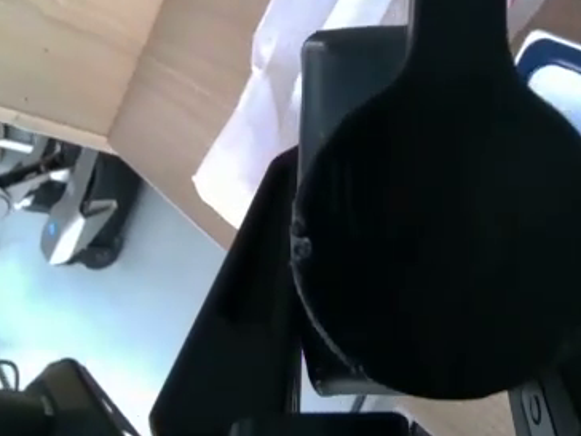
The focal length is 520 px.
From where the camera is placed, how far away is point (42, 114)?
674 mm

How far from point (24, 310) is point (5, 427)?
2.148 m

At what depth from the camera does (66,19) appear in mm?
635

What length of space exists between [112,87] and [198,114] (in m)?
0.187

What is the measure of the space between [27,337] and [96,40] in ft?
6.919

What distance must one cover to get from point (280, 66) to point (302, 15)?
4.7 centimetres

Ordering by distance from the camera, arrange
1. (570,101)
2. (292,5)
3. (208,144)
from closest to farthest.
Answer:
(570,101) → (292,5) → (208,144)

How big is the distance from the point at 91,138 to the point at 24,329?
2.042m

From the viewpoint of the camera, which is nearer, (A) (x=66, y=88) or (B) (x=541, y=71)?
(B) (x=541, y=71)

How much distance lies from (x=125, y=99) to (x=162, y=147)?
13.1 cm

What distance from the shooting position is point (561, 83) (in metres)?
0.275

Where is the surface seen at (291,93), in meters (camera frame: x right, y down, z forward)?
(0.002, -0.107, 0.445)

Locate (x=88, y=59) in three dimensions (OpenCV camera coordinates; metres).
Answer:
(-0.252, -0.200, 0.672)

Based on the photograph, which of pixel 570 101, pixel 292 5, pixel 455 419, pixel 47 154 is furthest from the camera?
pixel 47 154

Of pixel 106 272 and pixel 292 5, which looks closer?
pixel 292 5

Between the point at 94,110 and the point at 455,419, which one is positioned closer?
the point at 455,419

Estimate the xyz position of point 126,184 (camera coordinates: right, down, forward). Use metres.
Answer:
(-0.595, -0.127, 1.980)

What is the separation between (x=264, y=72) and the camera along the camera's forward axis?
45.8 centimetres

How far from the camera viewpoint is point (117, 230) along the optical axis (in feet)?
6.615

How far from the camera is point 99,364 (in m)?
2.016

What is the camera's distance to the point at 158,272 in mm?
1892

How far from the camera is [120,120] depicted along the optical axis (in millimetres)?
710

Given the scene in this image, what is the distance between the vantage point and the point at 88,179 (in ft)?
6.141
